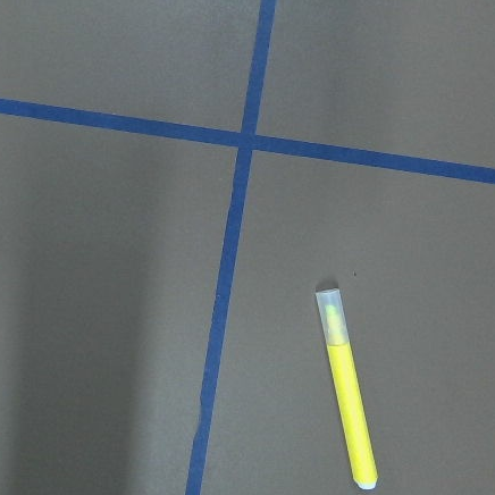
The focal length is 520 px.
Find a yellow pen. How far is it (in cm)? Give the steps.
Location: (328, 299)
Endpoints: (327, 290), (367, 488)
Apparent size = √((367 - 327)² + (488 - 290)²) = 202 px
Real size ≈ 13.8 cm
Distance = focal length × real size / apparent size = 520 × 13.8 / 202 = 35.5 cm
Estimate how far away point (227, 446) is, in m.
0.362
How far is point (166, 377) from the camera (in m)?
0.362
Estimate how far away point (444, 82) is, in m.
0.350
